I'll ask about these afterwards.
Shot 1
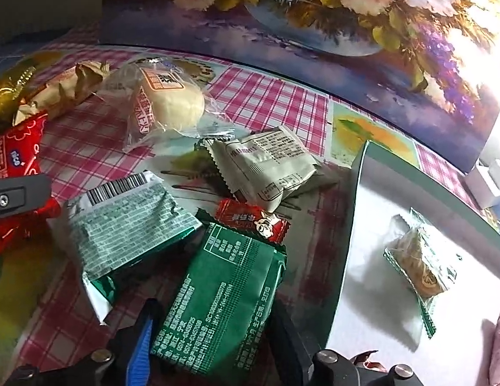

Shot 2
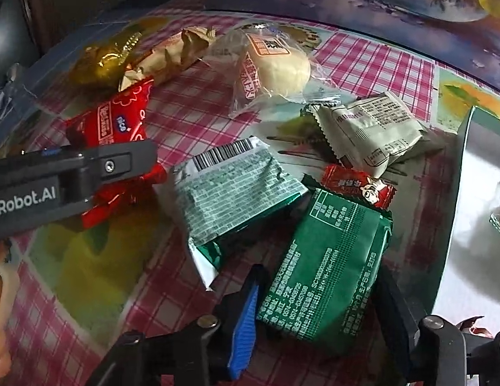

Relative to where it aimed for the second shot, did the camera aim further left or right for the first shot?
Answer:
Right
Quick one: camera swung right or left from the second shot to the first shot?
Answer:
Right
